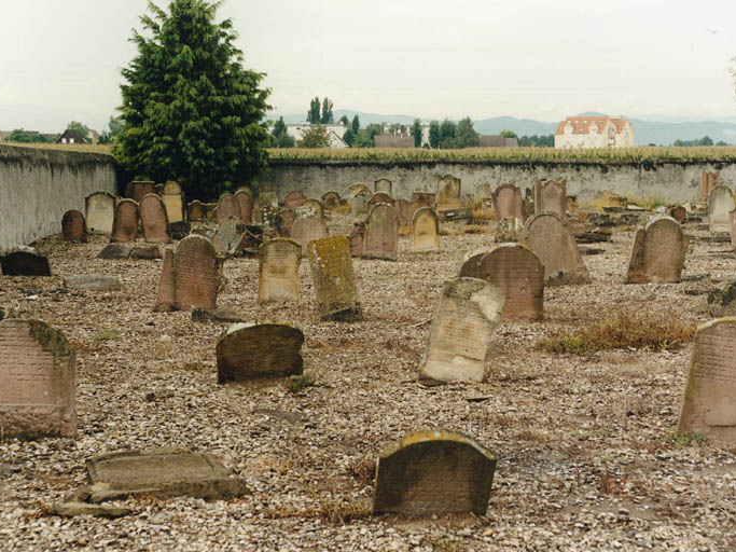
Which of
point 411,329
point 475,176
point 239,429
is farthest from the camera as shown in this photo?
point 475,176

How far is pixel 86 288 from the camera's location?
1273cm

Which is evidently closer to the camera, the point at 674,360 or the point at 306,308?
the point at 674,360

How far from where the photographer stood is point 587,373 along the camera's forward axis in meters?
8.07

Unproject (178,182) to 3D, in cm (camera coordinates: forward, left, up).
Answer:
(2742, 670, 329)

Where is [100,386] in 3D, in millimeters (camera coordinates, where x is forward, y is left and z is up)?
(7579, 2608, -1078)

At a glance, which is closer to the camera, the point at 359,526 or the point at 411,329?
the point at 359,526

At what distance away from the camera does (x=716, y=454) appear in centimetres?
583

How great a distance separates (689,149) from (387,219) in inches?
1040

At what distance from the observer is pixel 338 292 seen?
35.7 ft

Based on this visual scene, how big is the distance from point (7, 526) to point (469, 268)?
7113mm

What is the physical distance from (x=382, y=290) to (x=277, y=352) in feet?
18.5

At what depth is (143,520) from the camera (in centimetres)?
475

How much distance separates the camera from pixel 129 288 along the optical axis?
43.1ft

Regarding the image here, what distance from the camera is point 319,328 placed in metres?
10.4

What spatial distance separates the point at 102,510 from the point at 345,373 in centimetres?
381

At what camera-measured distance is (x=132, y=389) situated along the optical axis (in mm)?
7482

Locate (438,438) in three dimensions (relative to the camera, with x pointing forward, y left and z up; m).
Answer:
(4.76, -0.43, -1.00)

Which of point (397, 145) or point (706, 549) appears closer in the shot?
point (706, 549)

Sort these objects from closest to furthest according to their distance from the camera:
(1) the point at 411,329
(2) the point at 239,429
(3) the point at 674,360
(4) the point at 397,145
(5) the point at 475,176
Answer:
(2) the point at 239,429, (3) the point at 674,360, (1) the point at 411,329, (5) the point at 475,176, (4) the point at 397,145

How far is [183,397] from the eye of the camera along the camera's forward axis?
728 centimetres

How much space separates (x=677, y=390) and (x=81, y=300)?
8671mm

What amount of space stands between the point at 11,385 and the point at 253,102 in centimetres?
2440
